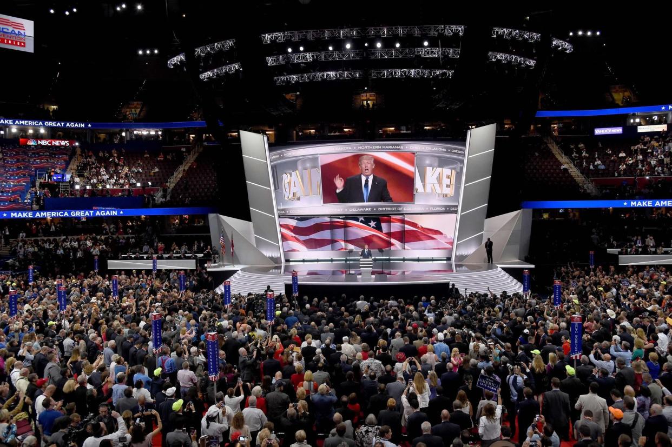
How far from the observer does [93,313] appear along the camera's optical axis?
1422 centimetres

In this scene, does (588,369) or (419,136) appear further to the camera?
(419,136)

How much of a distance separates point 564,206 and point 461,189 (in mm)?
6548

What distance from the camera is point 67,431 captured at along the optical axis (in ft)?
22.9

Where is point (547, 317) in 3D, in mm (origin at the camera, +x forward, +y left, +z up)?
(13664, -5695, -2537)

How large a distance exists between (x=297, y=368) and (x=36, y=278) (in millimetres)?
22663

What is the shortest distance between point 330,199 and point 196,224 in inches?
520

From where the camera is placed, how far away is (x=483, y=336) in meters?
12.1

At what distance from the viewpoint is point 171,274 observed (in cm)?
2356

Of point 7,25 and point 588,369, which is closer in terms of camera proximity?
point 588,369

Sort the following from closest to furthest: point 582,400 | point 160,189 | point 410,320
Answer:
point 582,400
point 410,320
point 160,189

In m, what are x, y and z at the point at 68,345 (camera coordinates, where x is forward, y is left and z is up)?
(11.67, 6.15, -2.82)

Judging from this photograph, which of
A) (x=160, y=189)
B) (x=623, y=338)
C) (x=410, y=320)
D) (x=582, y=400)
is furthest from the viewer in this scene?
(x=160, y=189)

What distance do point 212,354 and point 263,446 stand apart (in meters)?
2.53

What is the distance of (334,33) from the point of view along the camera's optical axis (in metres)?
24.1

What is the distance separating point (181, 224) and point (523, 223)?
24.2 meters

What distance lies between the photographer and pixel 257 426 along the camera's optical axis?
7555mm

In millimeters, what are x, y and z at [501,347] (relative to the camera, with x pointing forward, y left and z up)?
(10898, -3565, -2675)

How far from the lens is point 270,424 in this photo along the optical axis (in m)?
6.56

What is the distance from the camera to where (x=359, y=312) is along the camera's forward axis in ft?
49.1

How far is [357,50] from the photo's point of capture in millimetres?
26516

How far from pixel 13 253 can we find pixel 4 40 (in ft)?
45.9

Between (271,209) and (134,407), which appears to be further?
(271,209)
